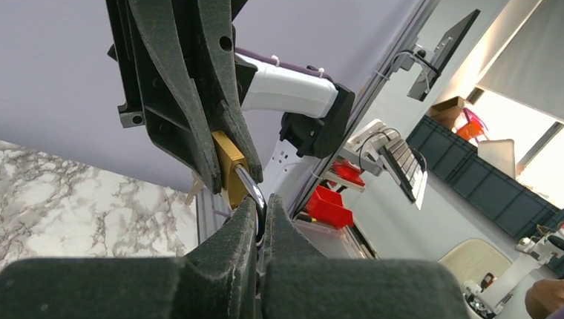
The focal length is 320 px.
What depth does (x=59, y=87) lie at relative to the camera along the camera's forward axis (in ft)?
2.275

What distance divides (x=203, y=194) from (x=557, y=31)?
2984 mm

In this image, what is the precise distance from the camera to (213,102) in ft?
0.592

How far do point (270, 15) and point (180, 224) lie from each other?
0.526 m

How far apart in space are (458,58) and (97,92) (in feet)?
9.479

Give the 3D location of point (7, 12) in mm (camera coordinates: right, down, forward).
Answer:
(-527, -283, 608)

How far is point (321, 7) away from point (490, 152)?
82.02 inches

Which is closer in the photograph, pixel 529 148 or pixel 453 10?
pixel 529 148

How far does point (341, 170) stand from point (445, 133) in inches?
57.15

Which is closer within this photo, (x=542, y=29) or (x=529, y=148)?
(x=529, y=148)

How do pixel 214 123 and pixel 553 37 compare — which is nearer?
pixel 214 123

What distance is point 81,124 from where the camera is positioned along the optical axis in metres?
0.743

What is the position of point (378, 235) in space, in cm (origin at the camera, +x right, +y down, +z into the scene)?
(87.0, 69.0, 291.9)

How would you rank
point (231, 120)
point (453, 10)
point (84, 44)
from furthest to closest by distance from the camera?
point (453, 10)
point (84, 44)
point (231, 120)

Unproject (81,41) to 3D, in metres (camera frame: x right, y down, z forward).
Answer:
(-0.421, -0.246, 0.664)

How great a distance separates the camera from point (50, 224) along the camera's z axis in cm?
57.6

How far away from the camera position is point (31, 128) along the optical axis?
2.360 feet

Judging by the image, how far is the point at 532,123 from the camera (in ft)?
7.881

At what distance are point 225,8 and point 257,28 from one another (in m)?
0.594

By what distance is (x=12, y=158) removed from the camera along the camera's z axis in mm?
658

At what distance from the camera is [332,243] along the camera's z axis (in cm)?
104.3

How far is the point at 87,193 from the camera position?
0.683 metres

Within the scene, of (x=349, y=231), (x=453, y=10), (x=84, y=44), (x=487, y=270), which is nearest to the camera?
(x=84, y=44)
